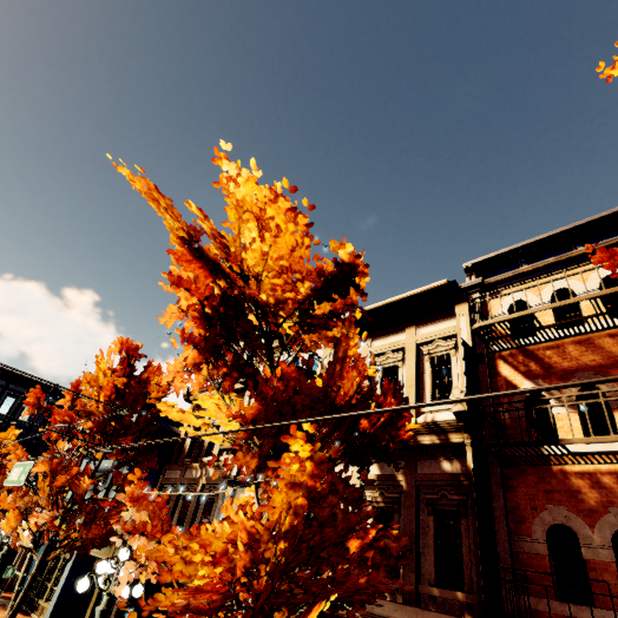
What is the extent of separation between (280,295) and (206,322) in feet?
4.92

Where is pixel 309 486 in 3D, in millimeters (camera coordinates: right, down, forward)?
(4, 2394, 5170)

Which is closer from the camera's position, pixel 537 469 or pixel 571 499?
pixel 571 499

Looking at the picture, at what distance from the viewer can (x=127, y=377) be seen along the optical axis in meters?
16.3

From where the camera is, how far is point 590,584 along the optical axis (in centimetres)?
643

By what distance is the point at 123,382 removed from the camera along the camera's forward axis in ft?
52.1

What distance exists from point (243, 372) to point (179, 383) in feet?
42.7

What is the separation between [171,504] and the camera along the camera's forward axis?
612 inches

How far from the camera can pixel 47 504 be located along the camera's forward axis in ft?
44.8

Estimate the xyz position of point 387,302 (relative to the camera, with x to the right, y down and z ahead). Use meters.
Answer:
(2.42, -0.21, 11.67)

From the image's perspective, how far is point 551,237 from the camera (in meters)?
9.58

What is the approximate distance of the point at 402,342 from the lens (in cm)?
1123

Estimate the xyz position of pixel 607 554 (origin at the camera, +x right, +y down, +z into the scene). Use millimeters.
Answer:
(4912, 4036, 6318)

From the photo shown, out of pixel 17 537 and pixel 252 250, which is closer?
pixel 252 250

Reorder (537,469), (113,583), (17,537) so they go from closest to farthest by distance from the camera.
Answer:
(537,469) < (113,583) < (17,537)

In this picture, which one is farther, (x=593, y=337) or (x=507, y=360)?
(x=507, y=360)

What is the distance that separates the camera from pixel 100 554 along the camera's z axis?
1718 cm

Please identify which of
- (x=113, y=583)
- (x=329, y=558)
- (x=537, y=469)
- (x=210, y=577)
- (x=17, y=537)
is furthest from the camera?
(x=17, y=537)

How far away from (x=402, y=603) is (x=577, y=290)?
777cm

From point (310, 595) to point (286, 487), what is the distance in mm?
1293

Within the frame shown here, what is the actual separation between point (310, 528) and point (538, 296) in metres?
7.71

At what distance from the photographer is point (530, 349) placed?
8860mm

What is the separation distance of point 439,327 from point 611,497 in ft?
16.8
